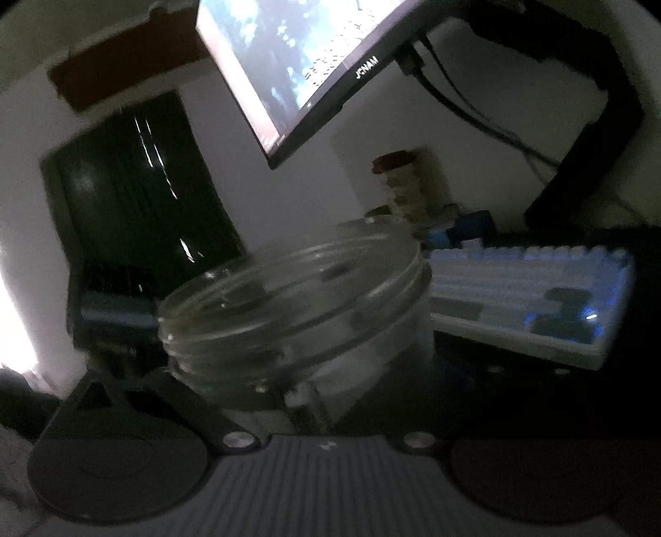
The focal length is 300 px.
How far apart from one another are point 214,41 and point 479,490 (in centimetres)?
61.8

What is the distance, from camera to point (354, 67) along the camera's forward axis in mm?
231

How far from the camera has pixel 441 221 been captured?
0.570 m

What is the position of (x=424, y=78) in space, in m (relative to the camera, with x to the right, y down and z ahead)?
(0.077, -0.162, 0.212)

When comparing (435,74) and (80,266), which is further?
(435,74)

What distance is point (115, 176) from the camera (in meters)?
1.162

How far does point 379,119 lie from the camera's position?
612mm

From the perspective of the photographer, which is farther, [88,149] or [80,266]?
[88,149]

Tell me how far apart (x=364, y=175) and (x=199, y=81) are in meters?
1.120

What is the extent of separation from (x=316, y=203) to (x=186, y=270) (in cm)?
69.2

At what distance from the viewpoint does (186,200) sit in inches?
50.96

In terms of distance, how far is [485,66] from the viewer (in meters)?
0.337

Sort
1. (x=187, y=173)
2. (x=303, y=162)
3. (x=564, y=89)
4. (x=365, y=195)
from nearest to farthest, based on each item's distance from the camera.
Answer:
(x=564, y=89)
(x=365, y=195)
(x=303, y=162)
(x=187, y=173)

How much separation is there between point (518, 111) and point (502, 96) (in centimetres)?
3.3

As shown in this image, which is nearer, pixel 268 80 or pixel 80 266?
pixel 80 266

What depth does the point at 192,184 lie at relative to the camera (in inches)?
51.01

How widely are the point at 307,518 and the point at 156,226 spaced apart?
1481mm

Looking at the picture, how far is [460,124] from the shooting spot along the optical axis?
450 millimetres

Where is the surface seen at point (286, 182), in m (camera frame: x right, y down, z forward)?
(-0.182, -0.379, 1.221)

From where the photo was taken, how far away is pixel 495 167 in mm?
436

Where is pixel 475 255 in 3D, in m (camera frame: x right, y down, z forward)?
(0.182, -0.025, 0.363)

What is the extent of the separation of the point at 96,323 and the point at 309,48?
12.61 inches

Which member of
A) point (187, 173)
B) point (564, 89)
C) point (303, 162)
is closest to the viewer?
point (564, 89)
